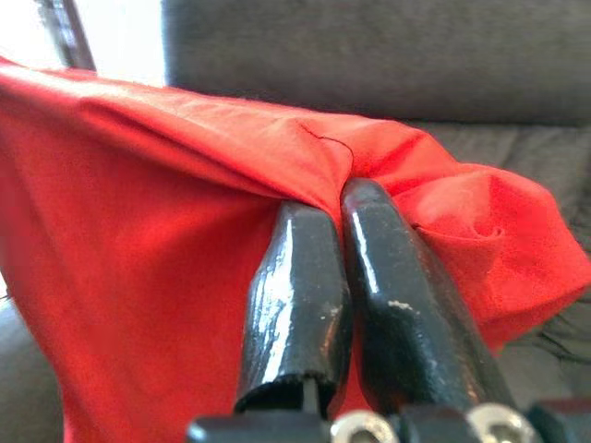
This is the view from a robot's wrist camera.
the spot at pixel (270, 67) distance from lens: 54.5 cm
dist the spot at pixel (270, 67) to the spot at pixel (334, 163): 50.1 cm
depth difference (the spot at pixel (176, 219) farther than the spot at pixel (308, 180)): 2.1 cm
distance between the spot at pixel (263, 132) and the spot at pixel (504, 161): 49.4 cm
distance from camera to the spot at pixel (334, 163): 8.9 cm
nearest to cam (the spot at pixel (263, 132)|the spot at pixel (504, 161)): The spot at pixel (263, 132)
